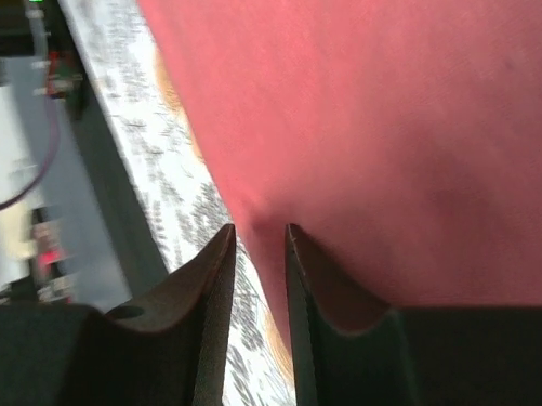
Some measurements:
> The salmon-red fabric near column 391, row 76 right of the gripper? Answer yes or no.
yes
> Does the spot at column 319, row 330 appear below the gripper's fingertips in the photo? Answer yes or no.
yes
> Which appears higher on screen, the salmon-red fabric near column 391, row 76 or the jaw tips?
the salmon-red fabric near column 391, row 76
